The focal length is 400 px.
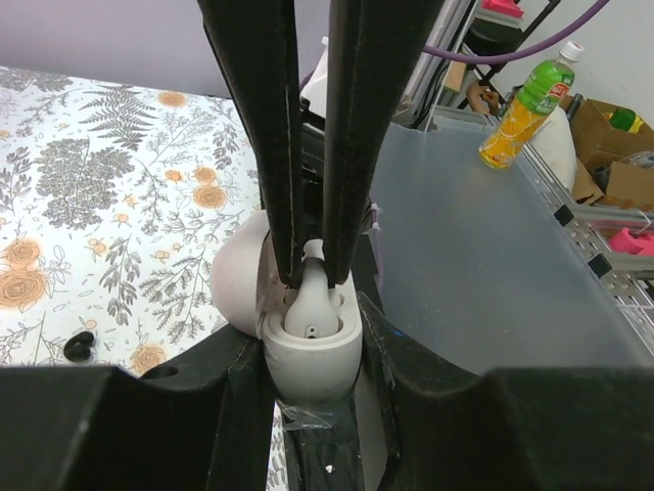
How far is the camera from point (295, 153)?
0.248 ft

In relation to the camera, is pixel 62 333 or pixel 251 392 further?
pixel 62 333

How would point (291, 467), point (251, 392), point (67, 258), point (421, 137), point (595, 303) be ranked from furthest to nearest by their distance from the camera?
point (421, 137) → point (595, 303) → point (67, 258) → point (291, 467) → point (251, 392)

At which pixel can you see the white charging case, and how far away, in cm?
[312,358], 8.6 cm

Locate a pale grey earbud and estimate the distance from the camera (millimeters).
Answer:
[309, 301], 93 millimeters

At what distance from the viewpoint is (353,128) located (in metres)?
0.07

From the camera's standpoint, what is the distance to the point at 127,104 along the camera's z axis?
576 millimetres

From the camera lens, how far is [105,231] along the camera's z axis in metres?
0.43

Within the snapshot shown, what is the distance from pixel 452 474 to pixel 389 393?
0.02m

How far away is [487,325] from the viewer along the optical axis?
492mm

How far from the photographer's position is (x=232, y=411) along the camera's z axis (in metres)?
0.06

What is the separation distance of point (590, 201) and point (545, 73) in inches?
53.43

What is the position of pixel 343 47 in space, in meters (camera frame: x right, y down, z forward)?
(0.004, -0.031, 0.062)

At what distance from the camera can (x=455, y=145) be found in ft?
2.47

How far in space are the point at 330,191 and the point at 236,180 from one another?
0.47m

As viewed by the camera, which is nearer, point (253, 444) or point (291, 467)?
point (253, 444)

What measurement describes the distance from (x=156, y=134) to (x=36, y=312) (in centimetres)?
29.3

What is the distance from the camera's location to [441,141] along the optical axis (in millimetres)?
752

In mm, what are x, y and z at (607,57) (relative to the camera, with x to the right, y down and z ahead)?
(1404, -930, 1927)
